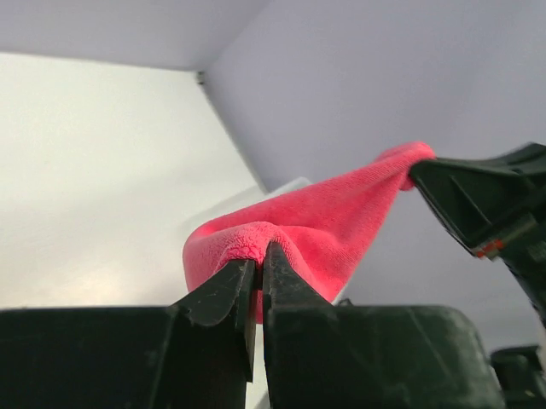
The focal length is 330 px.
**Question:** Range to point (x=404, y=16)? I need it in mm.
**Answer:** 665

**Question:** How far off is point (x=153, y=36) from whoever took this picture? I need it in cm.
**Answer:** 69.8

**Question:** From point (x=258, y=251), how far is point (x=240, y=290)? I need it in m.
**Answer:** 0.039

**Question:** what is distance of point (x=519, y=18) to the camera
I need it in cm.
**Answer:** 58.7

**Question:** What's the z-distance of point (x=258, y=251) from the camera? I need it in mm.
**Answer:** 127

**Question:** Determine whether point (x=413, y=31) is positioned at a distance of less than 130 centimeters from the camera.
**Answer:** yes

